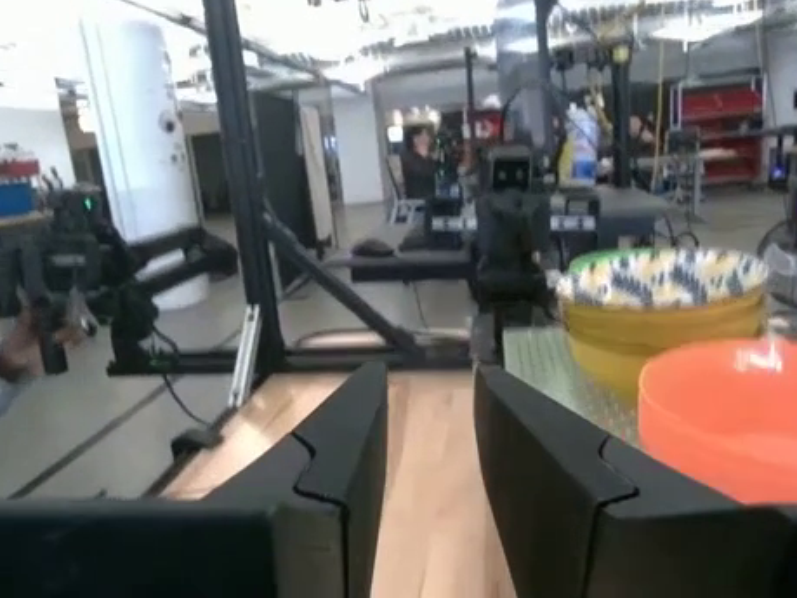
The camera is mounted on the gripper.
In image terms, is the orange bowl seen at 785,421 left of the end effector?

no

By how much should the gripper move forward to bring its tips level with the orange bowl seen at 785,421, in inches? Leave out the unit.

4.6

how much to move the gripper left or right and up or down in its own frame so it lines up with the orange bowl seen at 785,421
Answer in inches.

right: 6.8, then down: 3.4

